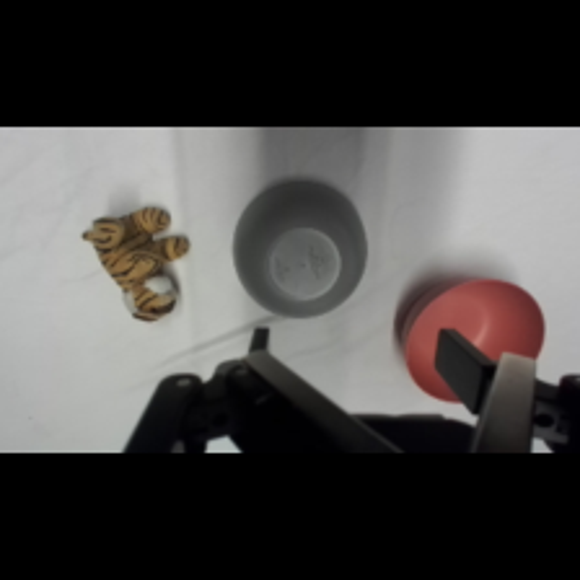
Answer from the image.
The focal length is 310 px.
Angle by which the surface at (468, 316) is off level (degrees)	2 degrees
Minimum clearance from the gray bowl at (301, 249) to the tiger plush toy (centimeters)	6.3 centimeters
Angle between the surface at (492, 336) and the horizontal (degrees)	34 degrees
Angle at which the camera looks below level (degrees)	72 degrees
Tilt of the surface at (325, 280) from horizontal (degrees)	4 degrees
